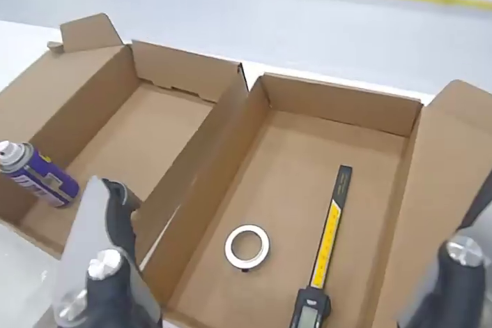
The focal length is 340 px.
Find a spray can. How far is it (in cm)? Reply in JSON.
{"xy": [22, 160], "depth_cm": 37.0}
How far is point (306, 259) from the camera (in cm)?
36.5
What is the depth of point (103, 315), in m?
0.07
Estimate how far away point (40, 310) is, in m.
0.36
